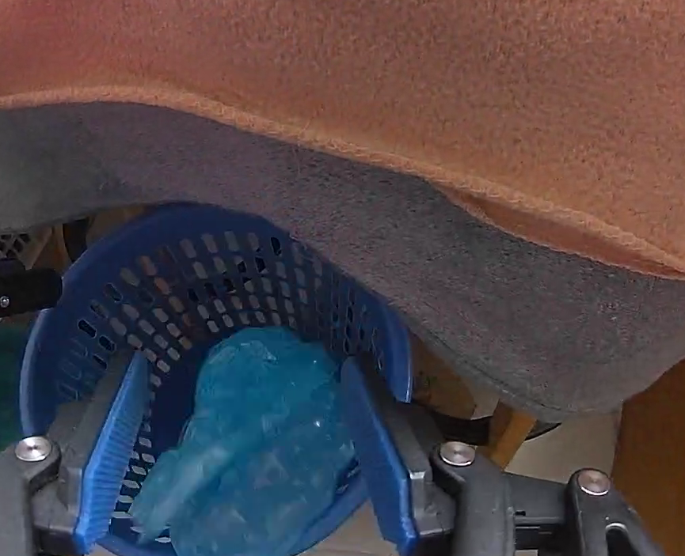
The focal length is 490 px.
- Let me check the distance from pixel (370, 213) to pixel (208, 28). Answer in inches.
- It's about 3.8 inches.
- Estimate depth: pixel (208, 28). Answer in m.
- Looks like 0.107 metres.
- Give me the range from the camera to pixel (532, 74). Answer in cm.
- About 9.3 centimetres from the camera.
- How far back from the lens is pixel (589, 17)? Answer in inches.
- Pixel (589, 17) sits about 3.1 inches away.
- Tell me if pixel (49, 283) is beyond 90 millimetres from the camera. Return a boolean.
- true
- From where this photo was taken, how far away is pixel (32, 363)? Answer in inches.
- 10.6 inches, roughly.
